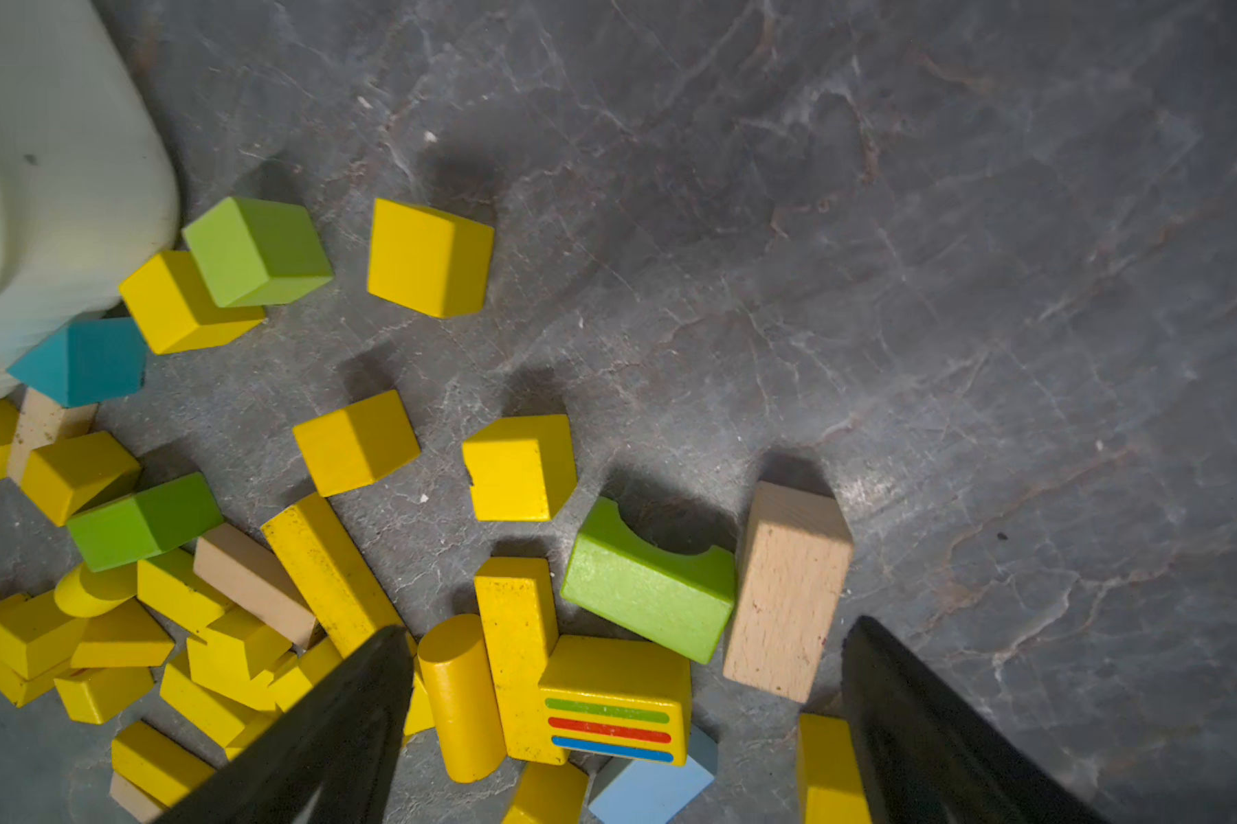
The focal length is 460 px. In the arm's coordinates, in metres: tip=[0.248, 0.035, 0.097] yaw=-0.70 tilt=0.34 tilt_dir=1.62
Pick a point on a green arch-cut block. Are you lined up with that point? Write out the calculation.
Green arch-cut block: at (647, 581)
Spot straight below the gripper: (679, 485)
Error right in the image ~ -0.007 m
Error up in the image ~ -0.023 m
Image right, in the arm's axes = (cos(yaw), sin(yaw)) = (cos(-0.70), sin(-0.70)) = (0.765, -0.644)
Image up, in the arm's axes = (-sin(yaw), cos(yaw)) = (0.644, 0.765)
Move = error right * image right + error up * image up = -0.007 * (0.765, -0.644) + (-0.023) * (0.644, 0.765) = (-0.020, -0.013) m
New position = tip + move = (0.248, 0.035) + (-0.020, -0.013) = (0.228, 0.022) m
Length of the move = sqrt((-0.020)**2 + (-0.013)**2) = 0.024 m
Lined up (within 0.02 m)? 0.024 >= 0.02, so no
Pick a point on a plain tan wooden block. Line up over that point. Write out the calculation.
Plain tan wooden block: at (786, 592)
Spot straight below the gripper: (679, 485)
Error right in the image ~ 0.039 m
Error up in the image ~ -0.020 m
Image right, in the arm's axes = (cos(yaw), sin(yaw)) = (cos(-0.70), sin(-0.70)) = (0.765, -0.644)
Image up, in the arm's axes = (-sin(yaw), cos(yaw)) = (0.644, 0.765)
Move = error right * image right + error up * image up = 0.039 * (0.765, -0.644) + (-0.020) * (0.644, 0.765) = (0.017, -0.040) m
New position = tip + move = (0.248, 0.035) + (0.017, -0.040) = (0.265, -0.005) m
Length of the move = sqrt(0.017**2 + (-0.040)**2) = 0.043 m
Lined up before the move (within 0.02 m)? 0.043 >= 0.02, so no
